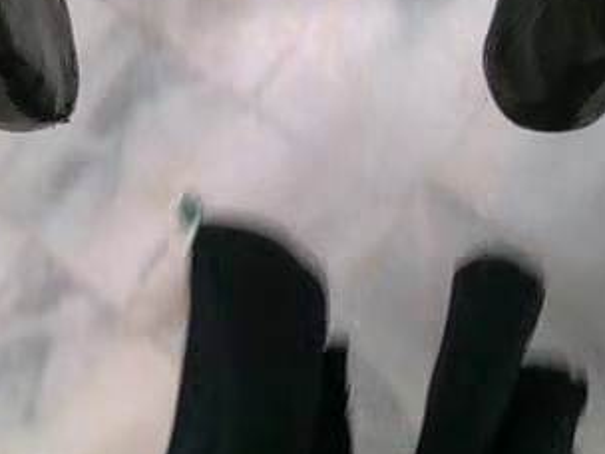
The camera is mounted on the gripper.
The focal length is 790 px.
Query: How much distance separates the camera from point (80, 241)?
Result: Approximately 33.3 inches.
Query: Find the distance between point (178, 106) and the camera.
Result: Approximately 31.4 inches.
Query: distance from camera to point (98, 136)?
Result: Approximately 32.6 inches.
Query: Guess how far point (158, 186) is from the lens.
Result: Approximately 32.0 inches.
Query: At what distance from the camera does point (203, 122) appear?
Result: Approximately 31.2 inches.
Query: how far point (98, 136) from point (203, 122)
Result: Approximately 4.9 inches.
